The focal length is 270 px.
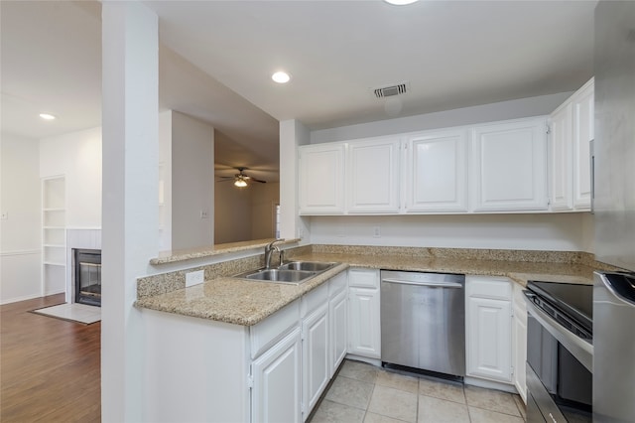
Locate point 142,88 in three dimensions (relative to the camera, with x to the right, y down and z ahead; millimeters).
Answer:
(-903, -632, 1412)

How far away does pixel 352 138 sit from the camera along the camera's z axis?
10.7ft

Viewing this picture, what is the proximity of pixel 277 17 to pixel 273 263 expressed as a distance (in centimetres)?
184

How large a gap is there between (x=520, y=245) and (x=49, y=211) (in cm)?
707

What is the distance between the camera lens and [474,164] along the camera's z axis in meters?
2.43

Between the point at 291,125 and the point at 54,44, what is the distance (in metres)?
2.00

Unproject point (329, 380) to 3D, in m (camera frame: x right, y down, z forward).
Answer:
(0.10, 1.33, 2.15)

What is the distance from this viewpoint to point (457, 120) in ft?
9.23

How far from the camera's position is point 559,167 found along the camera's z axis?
2061mm

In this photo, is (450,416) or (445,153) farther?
(445,153)

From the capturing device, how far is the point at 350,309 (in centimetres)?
251

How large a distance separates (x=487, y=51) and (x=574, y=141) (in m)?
0.85

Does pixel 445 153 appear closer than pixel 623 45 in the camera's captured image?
No

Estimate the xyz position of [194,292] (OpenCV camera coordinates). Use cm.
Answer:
(-70, 46, 156)

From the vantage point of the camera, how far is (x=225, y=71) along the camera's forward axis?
2.08m

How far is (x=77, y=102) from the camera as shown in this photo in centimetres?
326

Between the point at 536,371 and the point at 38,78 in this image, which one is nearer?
the point at 536,371

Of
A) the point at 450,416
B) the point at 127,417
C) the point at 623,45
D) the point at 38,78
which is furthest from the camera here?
the point at 38,78

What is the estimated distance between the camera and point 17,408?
193cm

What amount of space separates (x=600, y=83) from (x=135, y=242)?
1.90m

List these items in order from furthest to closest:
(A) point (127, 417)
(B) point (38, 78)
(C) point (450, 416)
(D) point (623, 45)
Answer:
(B) point (38, 78) → (C) point (450, 416) → (A) point (127, 417) → (D) point (623, 45)

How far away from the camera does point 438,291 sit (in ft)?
7.29

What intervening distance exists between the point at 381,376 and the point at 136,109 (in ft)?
8.48
